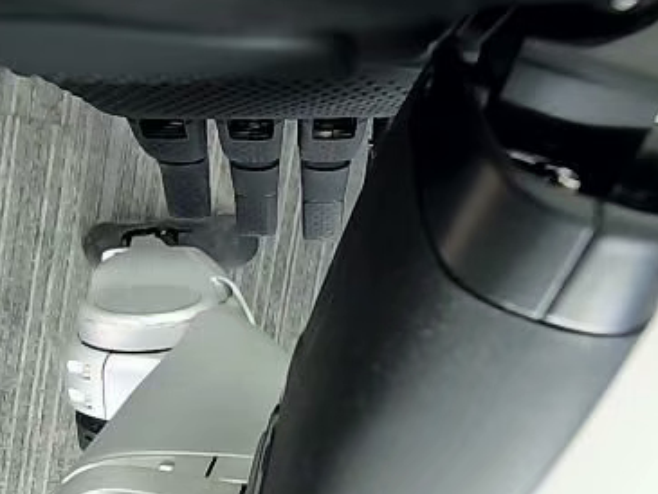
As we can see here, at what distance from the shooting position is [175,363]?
24.3 centimetres

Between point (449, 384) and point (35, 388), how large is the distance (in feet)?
2.12

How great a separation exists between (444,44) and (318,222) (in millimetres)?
120

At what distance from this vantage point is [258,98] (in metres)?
0.08

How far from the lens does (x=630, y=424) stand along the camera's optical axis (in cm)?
65.1

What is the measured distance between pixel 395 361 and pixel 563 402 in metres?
0.02

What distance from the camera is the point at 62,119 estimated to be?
54.7 centimetres

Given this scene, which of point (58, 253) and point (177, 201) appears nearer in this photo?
point (177, 201)

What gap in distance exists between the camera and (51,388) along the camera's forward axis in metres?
0.61

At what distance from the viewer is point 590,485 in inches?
27.24

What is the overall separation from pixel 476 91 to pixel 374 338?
0.03m

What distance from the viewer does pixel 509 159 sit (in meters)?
0.06

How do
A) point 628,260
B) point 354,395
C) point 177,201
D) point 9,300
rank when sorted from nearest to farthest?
point 628,260
point 354,395
point 177,201
point 9,300

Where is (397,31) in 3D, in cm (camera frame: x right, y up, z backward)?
(0.8, 2.5, -6.2)

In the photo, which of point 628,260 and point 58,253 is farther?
point 58,253

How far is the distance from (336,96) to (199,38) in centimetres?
2.7

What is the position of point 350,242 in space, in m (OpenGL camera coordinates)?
(0.003, 0.001, -0.074)

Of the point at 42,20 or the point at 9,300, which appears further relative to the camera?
the point at 9,300

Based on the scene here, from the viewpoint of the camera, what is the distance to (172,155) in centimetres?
13.8

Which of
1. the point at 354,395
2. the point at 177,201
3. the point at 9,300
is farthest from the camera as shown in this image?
the point at 9,300

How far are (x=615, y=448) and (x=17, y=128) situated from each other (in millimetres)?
746

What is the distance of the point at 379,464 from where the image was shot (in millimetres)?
83

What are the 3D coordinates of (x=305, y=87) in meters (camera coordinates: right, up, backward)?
(-0.004, 0.023, -0.078)
